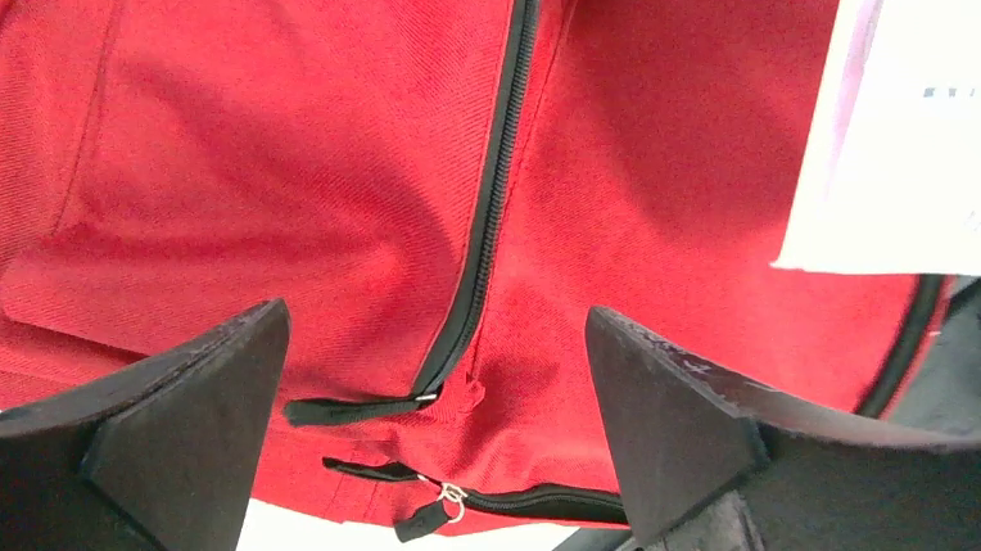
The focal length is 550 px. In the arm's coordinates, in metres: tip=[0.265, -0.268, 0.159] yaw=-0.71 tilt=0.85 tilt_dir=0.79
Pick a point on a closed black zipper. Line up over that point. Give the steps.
Closed black zipper: at (489, 218)
Going straight down, the gripper lands at: (427, 309)
Error right in the image ≈ 0.018 m
Error up in the image ≈ 0.027 m
Image right, in the arm's axes = (cos(yaw), sin(yaw)) = (cos(-0.71), sin(-0.71)) = (0.758, -0.652)
Image up, in the arm's axes = (-sin(yaw), cos(yaw)) = (0.652, 0.758)
Move = error right × image right + error up × image up = 0.018 × (0.758, -0.652) + 0.027 × (0.652, 0.758) = (0.031, 0.009) m
Goal = tip + move = (0.265, -0.268) + (0.031, 0.009) = (0.296, -0.259) m
Length of the move = √(0.031² + 0.009²) = 0.032 m
Lined up before moving (within 0.02 m)? 0.032 ≥ 0.02, so no
